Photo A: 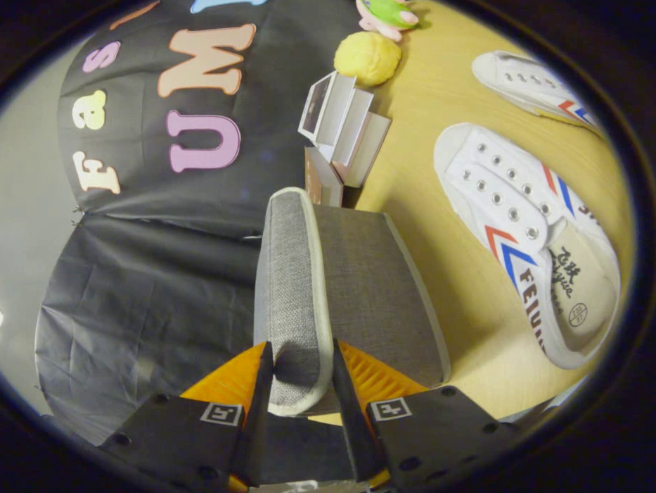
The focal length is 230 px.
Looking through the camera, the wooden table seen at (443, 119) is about 24 cm away.
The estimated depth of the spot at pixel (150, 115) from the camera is 54 cm.
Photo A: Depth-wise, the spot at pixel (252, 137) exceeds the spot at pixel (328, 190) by 34 cm.
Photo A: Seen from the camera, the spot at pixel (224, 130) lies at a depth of 71 cm.
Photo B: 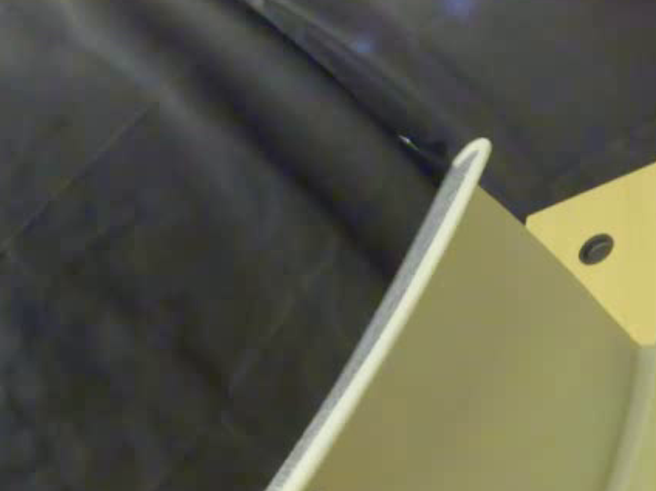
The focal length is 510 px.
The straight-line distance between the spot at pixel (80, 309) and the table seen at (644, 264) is 74 cm.
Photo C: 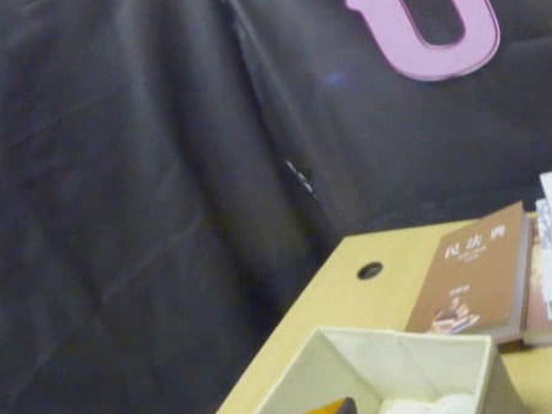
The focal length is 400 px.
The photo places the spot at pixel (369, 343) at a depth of 34 cm.
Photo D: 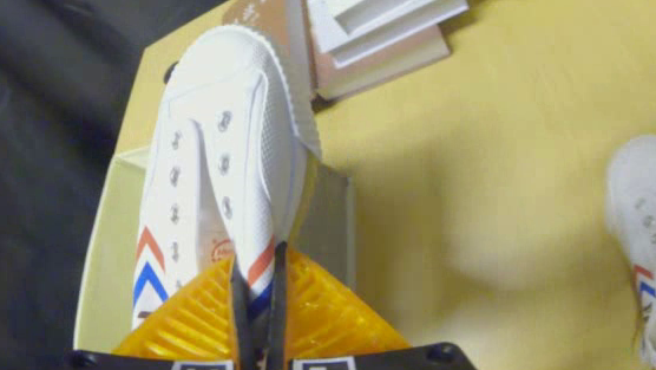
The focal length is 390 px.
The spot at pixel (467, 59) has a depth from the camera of 39 cm.
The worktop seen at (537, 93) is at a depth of 34 cm.
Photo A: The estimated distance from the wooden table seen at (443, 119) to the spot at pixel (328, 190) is 26 cm.
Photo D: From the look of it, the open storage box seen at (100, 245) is 32 cm from the camera.
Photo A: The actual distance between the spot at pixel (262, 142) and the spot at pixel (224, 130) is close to 16 cm.
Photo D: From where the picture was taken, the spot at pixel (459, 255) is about 34 cm away.
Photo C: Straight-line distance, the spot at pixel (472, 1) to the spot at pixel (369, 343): 72 cm.
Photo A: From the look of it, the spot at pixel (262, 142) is 79 cm from the camera.
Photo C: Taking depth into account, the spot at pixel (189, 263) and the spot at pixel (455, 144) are 67 cm apart.
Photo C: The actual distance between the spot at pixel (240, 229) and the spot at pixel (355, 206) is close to 32 cm.
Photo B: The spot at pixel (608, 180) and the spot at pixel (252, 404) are 78 cm apart.
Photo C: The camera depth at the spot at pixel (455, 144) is 82 cm.
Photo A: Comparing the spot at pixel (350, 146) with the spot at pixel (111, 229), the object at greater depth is the spot at pixel (111, 229).
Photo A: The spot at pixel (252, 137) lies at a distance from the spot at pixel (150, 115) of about 45 cm.
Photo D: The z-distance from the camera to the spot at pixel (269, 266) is 13 cm.
